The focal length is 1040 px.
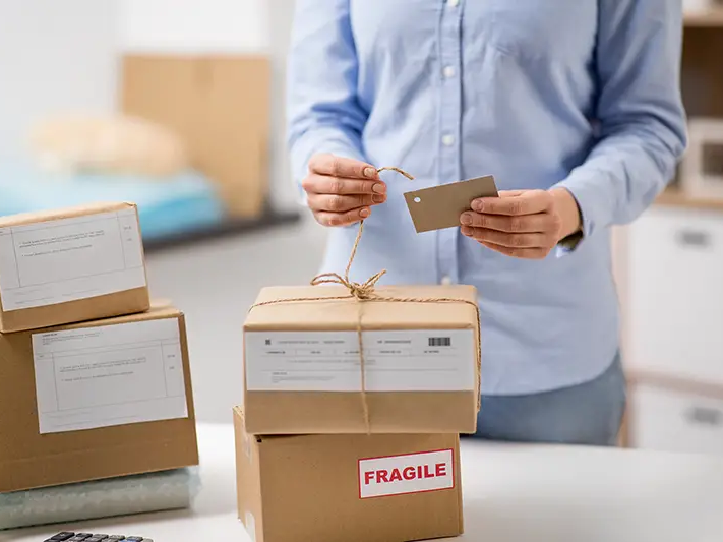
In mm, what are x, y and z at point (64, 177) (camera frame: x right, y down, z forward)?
(-1032, -325, 3623)

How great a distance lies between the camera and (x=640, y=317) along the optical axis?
2.74 metres

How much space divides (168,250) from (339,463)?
256 cm

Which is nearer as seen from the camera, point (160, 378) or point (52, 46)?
point (160, 378)

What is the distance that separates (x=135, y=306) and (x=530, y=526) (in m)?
0.50

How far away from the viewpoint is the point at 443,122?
4.47ft

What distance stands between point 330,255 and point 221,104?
7.79 ft

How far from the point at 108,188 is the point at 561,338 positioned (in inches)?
97.1

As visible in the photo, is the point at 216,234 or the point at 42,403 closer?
the point at 42,403

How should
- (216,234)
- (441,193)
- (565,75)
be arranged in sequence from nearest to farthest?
(441,193), (565,75), (216,234)

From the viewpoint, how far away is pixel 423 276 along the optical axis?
139cm

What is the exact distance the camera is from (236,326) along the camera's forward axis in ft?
10.7

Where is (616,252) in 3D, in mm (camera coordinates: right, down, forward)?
(676, -48, 2757)

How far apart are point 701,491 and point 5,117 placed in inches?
121

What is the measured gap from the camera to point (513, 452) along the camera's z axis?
132 centimetres

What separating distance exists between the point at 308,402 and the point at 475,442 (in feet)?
1.34

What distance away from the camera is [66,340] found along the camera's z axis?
1.16 metres

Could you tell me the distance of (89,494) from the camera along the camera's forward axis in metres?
1.17

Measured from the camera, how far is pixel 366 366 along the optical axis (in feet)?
3.31

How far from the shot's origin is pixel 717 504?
1.17 m

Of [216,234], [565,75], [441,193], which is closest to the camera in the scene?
[441,193]

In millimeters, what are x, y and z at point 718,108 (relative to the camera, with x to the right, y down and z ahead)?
(999, -455, 2915)

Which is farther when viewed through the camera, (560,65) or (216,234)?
(216,234)
